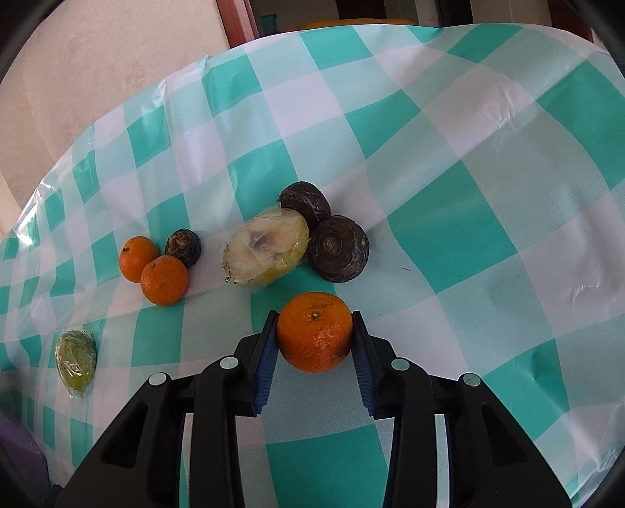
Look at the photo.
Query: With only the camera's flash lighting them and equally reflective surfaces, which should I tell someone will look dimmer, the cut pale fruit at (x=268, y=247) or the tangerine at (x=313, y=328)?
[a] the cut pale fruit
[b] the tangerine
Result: [a]
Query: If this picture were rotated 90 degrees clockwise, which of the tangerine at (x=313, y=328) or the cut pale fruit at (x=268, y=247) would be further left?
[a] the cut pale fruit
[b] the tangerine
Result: [b]
